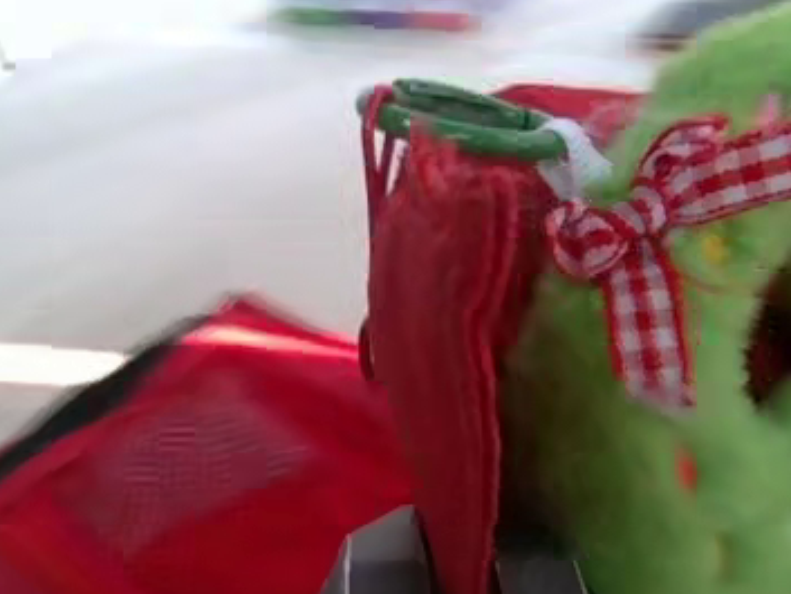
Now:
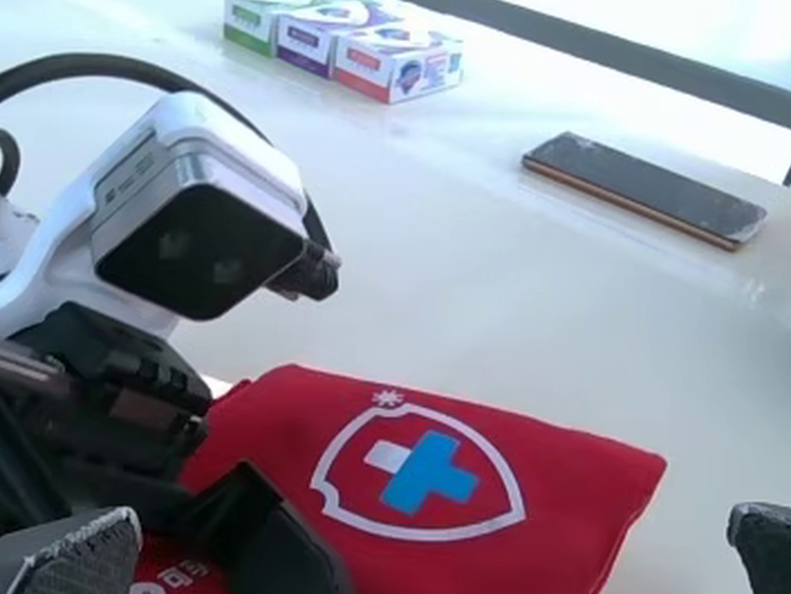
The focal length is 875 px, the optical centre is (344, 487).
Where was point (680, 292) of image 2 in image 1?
out of view
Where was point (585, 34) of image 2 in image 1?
out of view
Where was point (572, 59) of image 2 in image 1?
out of view
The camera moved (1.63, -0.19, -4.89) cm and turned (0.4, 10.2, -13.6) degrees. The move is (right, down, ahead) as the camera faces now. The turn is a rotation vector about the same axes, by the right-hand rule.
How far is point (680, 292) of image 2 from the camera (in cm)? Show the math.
In image 1: out of view, so can't triangulate
Depth by eye: about 48.8 cm
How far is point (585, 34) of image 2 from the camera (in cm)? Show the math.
In image 1: out of view, so can't triangulate
Depth by eye: about 79.0 cm
